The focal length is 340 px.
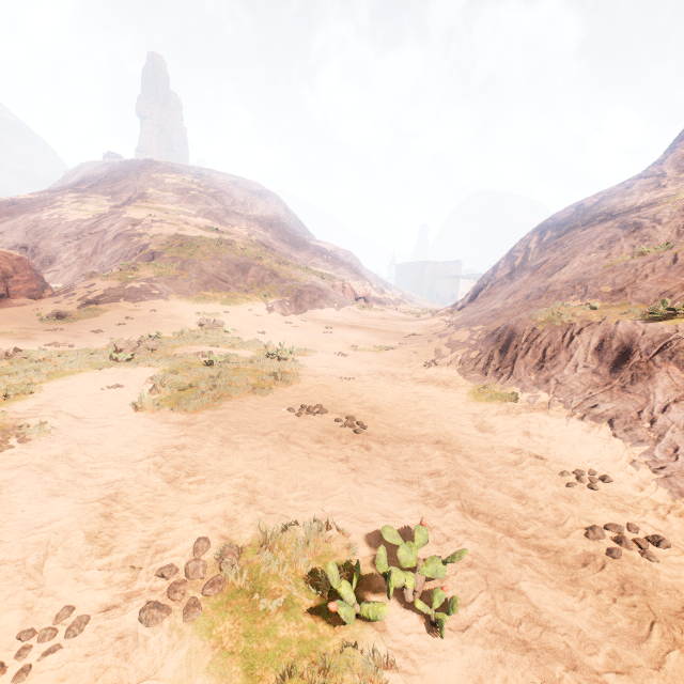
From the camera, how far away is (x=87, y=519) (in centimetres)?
366

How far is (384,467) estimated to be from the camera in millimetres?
5168

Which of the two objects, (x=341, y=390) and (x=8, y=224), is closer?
(x=341, y=390)

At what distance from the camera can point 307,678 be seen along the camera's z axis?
7.41 feet

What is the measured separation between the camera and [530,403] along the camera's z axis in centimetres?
745

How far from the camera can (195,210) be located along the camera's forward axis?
166 feet

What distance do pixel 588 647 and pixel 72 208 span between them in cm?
6186

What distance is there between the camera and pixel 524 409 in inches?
285

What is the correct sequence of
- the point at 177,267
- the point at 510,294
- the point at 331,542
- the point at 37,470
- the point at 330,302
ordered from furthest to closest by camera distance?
the point at 330,302 → the point at 177,267 → the point at 510,294 → the point at 37,470 → the point at 331,542

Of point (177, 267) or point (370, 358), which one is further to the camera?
point (177, 267)

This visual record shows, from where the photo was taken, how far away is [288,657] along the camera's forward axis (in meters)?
2.44

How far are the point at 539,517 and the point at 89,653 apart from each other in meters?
4.62

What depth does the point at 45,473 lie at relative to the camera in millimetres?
4410

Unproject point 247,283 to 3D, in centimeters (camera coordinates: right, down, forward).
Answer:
(-783, -482, 2830)

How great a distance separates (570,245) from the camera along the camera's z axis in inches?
818

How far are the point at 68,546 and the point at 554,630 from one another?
4.41m

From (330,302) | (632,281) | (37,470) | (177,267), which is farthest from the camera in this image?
(330,302)

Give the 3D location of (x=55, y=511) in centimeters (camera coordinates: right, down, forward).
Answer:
(-314, 185, 374)

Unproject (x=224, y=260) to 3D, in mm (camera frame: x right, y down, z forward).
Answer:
(-9929, -6937, 29016)

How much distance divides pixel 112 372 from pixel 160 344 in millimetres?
3840

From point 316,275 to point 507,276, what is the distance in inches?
831

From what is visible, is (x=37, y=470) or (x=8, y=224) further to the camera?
(x=8, y=224)

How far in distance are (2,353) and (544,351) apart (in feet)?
47.2
